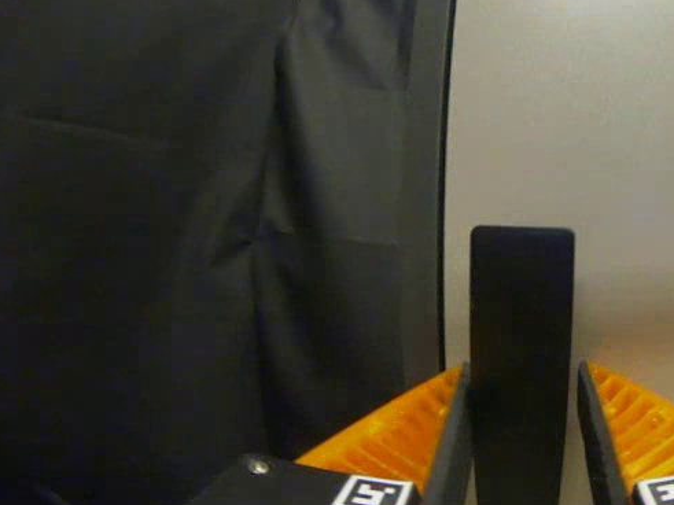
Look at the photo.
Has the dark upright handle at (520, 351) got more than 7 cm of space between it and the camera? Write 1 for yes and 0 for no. 1
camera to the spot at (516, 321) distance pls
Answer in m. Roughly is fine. 0.11 m
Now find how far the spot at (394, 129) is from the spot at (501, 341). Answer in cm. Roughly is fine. 103 cm
